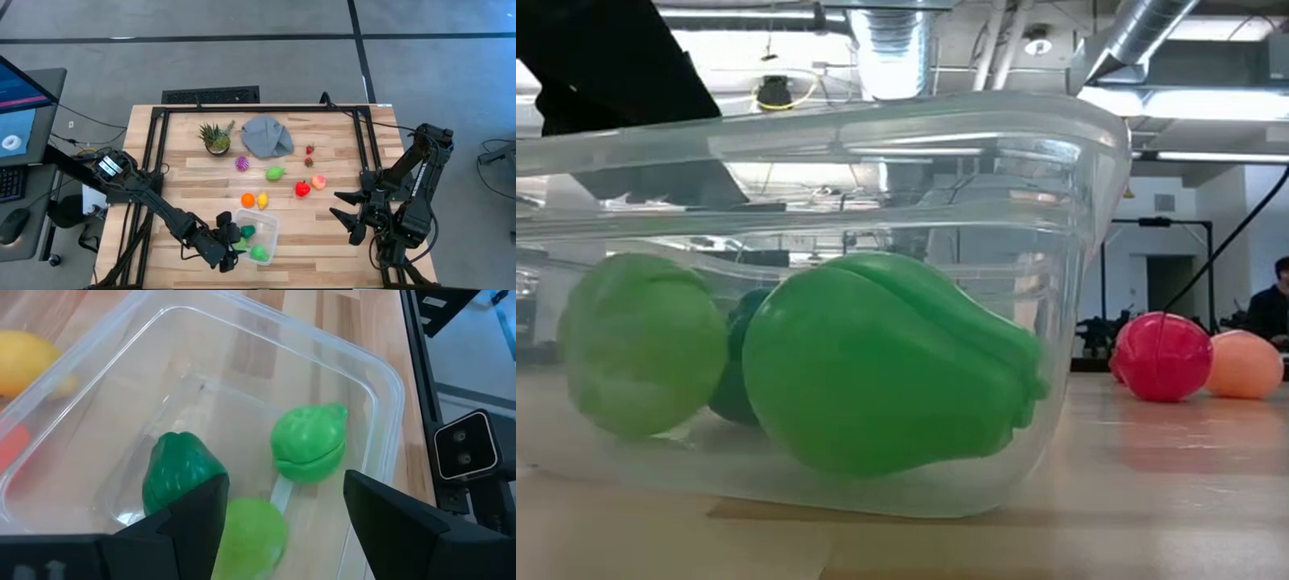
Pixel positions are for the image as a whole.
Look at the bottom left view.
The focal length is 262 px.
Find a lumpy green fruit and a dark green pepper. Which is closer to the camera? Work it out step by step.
Lumpy green fruit: pixel (310, 443), depth ≈ 15.3 cm
Dark green pepper: pixel (182, 475), depth ≈ 12.7 cm
Depths: 12.7 < 15.3
Answer: dark green pepper
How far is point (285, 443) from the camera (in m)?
0.157
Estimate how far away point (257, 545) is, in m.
0.134
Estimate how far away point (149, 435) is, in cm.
18.7
